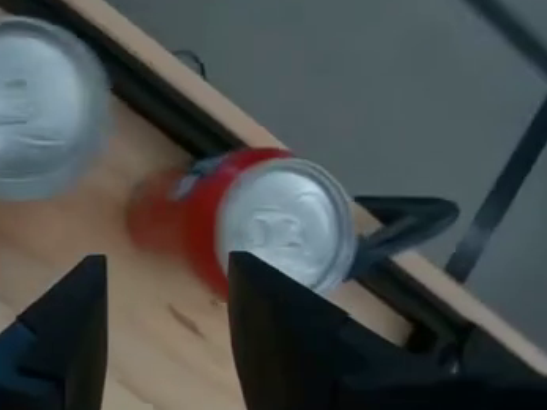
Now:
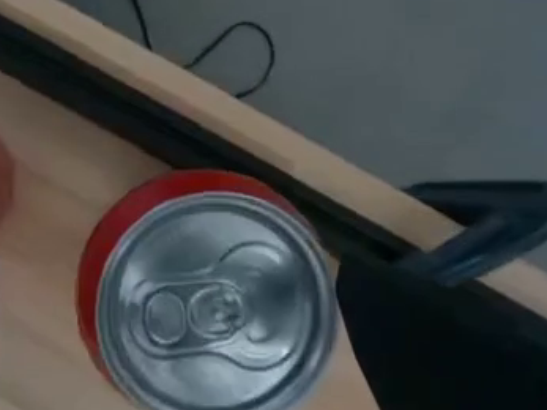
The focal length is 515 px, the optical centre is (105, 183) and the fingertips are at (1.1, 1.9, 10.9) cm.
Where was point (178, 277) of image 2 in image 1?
[263, 209]
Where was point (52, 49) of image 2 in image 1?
[127, 57]
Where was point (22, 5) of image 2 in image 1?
[99, 16]
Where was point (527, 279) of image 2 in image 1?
[417, 264]
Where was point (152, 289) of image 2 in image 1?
[248, 214]
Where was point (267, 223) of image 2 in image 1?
[315, 180]
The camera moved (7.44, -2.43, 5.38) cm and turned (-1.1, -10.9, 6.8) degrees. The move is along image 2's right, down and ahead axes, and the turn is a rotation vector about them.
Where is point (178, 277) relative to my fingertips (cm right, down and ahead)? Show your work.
Same point in image 1: (263, 209)
Lens distortion: small
Corrected for the turn = (263, 209) rotated by (1.1, 10.9, -6.8) degrees = (380, 174)
Shift in x = 380 - 178 = 202 px
Pixels from centre = 380 - 105 = 275 px
Depth = (focal length * move right - pixels from centre * move ahead) / shift = (515 * 7.44 - 275 * 5.38) / 202 = (3831.6 - 1479.5) / 202 = 2352.1 / 202 = 11.6 cm
Right of the camera = (x - centre x) * depth / focal length = (178 - 105) * 11.6 / 515 = 1.6 cm
Down from the camera = (y - centre y) * depth / focal length = (277 - 183) * 11.6 / 515 = 2.1 cm
Offset = (right, down, depth) - fingertips = (1.6, 2.1, 11.6) - (1.1, 1.9, 10.9) = (0.5, 0.2, 0.7) cm
Between the fingers? maybe
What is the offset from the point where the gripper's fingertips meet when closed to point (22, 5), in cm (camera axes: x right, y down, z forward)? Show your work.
Same point in image 1: (99, 16)
Lens distortion: small
Corrected for the turn = (99, 16) rotated by (1.1, 10.9, -6.8) degrees = (177, -1)
Shift in x = 177 - 22 = 155 px
Pixels from centre = 177 - 105 = 72 px
Depth = (focal length * move right - pixels from centre * move ahead) / shift = (515 * 7.44 - 72 * 5.38) / 155 = (3831.6 - 387.36) / 155 = 3444.24 / 155 = 22.2 cm
Right of the camera = (x - centre x) * depth / focal length = (22 - 105) * 22.2 / 515 = -3.6 cm
Down from the camera = (y - centre y) * depth / focal length = (5 - 183) * 22.2 / 515 = -7.7 cm
Offset = (right, down, depth) - fingertips = (-3.6, -7.7, 22.2) - (1.1, 1.9, 10.9) = (-4.7, -9.6, 11.3) cm
Between the fingers? no
